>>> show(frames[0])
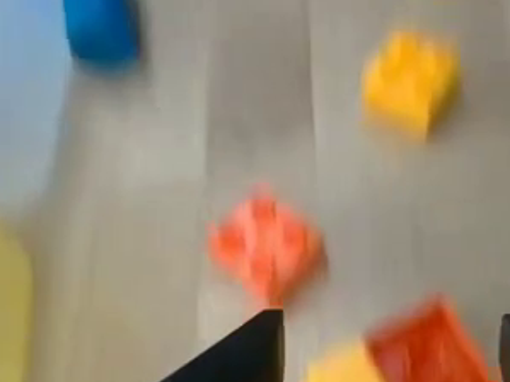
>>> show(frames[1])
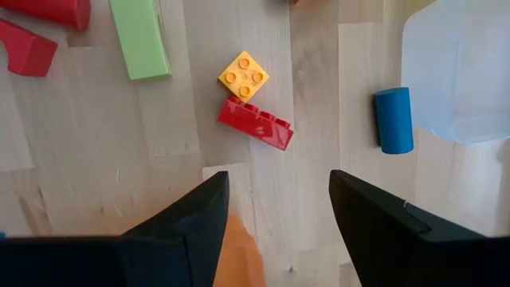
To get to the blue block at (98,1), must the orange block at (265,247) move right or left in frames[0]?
left

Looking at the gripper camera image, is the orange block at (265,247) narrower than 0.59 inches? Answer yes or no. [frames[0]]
no

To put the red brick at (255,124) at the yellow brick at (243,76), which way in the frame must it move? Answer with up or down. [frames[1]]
up

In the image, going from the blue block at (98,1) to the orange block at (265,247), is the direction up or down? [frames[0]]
down

